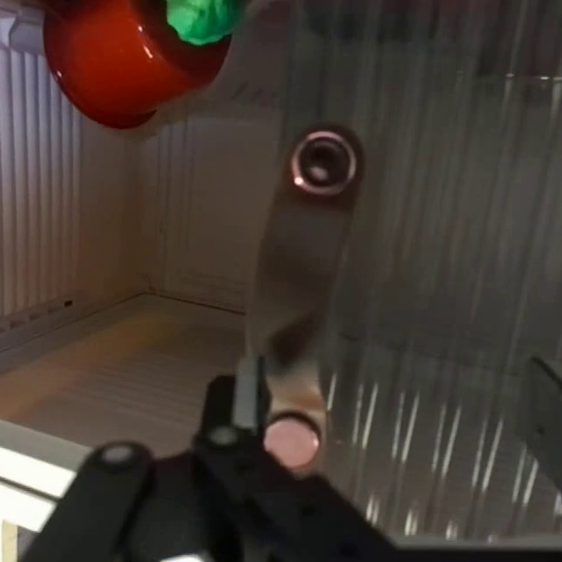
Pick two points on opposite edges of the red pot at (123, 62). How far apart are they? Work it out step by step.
Physical span ≈ 10.8 cm
Edges: (48, 64), (222, 64)
Apparent span = 222 − 48 = 174 px
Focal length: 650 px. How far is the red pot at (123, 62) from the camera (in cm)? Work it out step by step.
Distance from the camera = focal length × physical span / apparent span = 650 × 10.8 / 174 = 40.3 cm
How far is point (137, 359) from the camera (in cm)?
45.7
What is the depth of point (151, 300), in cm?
56.4
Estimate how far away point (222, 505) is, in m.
0.111
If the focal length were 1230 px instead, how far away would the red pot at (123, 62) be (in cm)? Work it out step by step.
Distance from the camera = focal length × physical span / apparent span = 1230 × 10.8 / 174 = 76.3 cm
